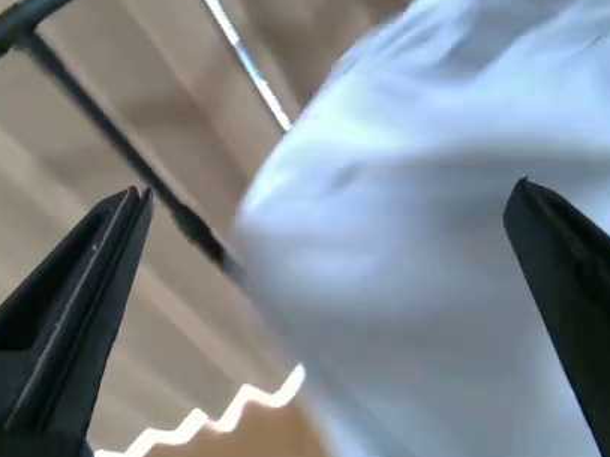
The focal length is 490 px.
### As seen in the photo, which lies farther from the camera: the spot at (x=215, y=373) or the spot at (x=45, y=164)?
The spot at (x=215, y=373)

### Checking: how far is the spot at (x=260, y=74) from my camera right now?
29 in

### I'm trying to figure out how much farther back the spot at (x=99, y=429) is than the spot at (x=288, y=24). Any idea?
23 in

